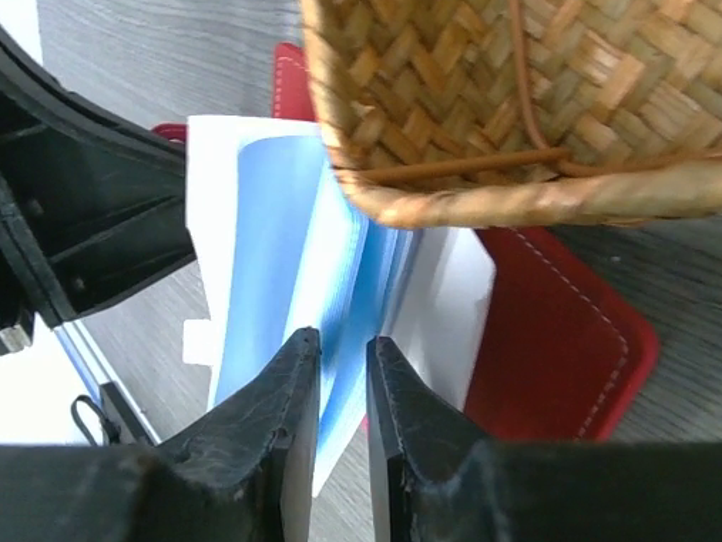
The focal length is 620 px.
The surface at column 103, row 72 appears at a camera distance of 0.380 m.
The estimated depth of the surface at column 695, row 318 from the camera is 0.122 m.
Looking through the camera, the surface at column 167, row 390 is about 0.397 m away.
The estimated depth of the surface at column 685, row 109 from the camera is 0.115 m.
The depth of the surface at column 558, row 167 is 0.134 m.
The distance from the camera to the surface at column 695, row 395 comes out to 0.125 m.
